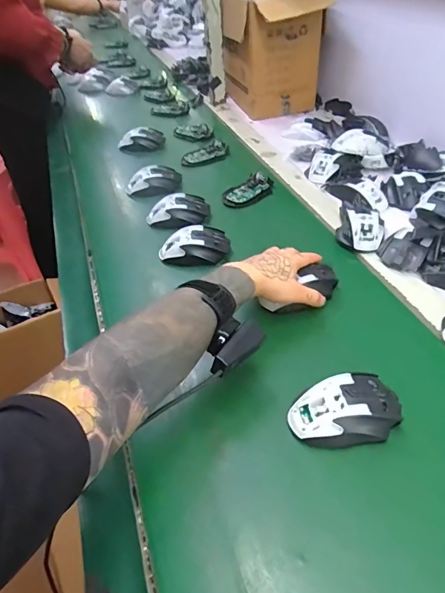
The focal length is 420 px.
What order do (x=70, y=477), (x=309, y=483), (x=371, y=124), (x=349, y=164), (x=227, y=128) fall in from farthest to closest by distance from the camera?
(x=227, y=128) → (x=371, y=124) → (x=349, y=164) → (x=309, y=483) → (x=70, y=477)

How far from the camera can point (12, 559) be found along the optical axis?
230mm

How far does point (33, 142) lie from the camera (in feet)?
4.853

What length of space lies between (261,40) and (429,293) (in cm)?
74.1

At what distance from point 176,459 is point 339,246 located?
421mm

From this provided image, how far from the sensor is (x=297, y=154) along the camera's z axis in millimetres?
919

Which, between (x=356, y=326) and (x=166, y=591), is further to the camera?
(x=356, y=326)

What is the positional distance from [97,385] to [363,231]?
1.666 ft

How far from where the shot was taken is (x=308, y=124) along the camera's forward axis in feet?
3.332

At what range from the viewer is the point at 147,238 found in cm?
77.7

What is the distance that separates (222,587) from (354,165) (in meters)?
0.761

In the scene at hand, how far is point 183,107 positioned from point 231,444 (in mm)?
1039

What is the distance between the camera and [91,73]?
143.9 centimetres

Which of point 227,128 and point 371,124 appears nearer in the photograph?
point 371,124

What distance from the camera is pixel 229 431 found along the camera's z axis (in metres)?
0.469

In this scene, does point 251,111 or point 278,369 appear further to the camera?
point 251,111

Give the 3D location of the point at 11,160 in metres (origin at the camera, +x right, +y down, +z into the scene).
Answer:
(-0.715, -0.460, 1.443)

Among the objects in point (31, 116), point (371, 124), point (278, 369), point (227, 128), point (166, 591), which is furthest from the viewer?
point (31, 116)

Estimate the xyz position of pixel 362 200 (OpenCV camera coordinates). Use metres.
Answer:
(0.247, -0.170, 0.752)

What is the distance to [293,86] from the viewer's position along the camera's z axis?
42.96 inches

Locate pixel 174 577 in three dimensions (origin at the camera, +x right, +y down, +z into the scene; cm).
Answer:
(-4.2, 24.5, 36.5)

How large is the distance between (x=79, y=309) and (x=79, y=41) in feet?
2.946

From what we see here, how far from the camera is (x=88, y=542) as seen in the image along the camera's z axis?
384mm
